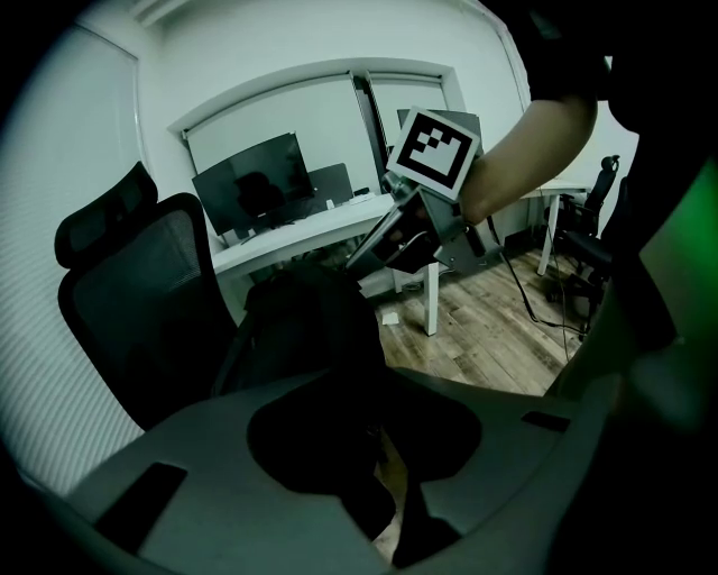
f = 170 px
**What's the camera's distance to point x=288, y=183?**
0.835 m.

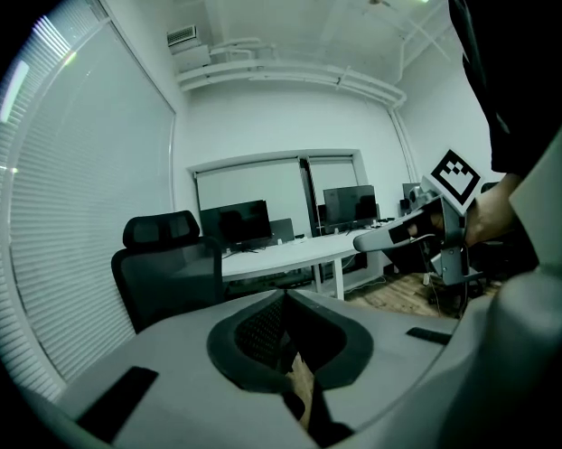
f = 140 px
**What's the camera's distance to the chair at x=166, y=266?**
0.539 m.

